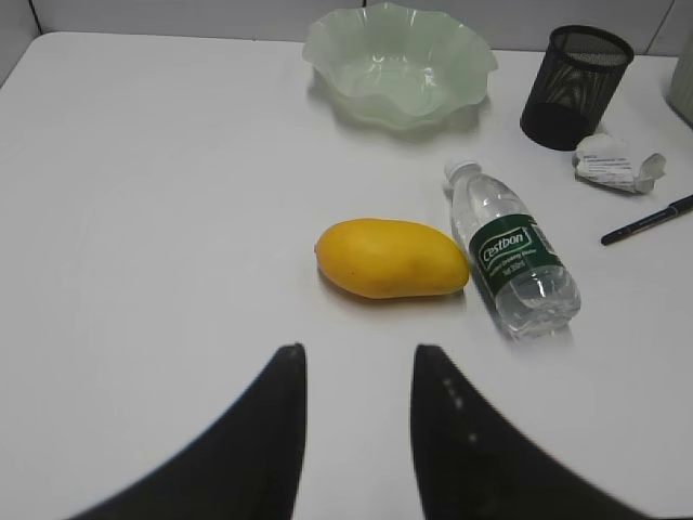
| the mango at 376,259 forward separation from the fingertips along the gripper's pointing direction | 26.4 cm. |
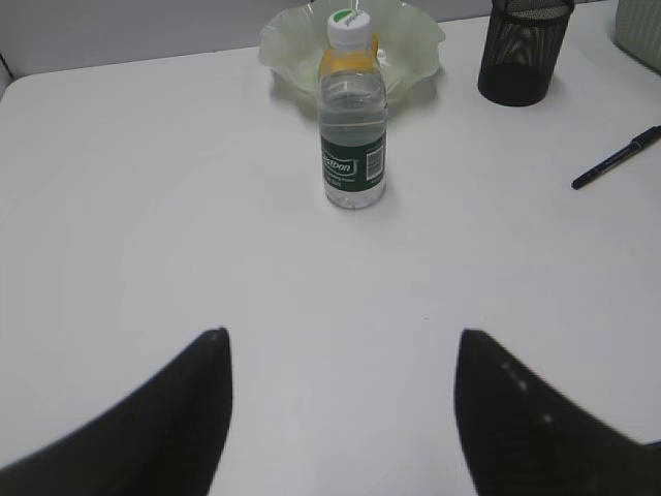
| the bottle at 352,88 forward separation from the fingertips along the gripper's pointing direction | 30.7 cm. |
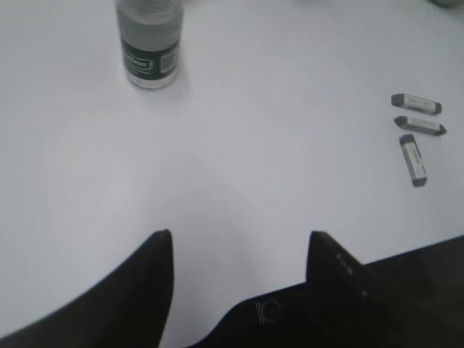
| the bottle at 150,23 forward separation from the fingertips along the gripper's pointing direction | 22.4 cm. |
